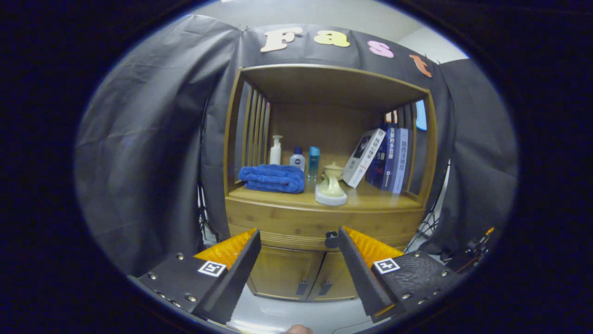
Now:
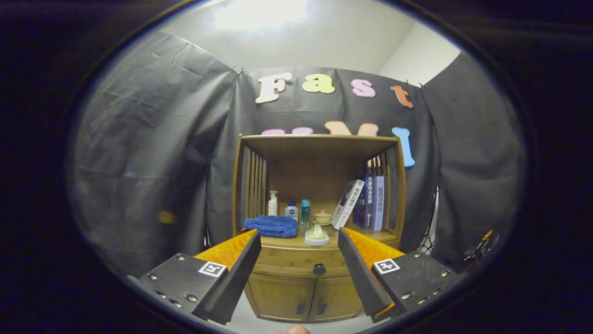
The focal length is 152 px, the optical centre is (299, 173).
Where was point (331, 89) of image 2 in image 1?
[346, 43]
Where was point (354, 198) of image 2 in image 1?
[373, 149]
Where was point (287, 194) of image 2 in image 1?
[293, 141]
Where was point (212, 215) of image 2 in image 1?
[206, 169]
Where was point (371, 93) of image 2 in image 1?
[389, 54]
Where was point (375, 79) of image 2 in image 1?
[392, 45]
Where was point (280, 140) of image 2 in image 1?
[289, 71]
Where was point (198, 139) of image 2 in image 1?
[193, 87]
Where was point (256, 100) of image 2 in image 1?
[262, 49]
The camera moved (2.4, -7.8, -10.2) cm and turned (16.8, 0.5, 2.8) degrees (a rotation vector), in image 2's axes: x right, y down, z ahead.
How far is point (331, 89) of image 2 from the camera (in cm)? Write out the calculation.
Same point in image 1: (346, 43)
Lens distortion: too large to triangulate
Estimated depth ≈ 97.3 cm
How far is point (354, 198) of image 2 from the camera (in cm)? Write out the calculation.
Same point in image 1: (373, 149)
Lens distortion: too large to triangulate
Estimated depth ≈ 59.0 cm
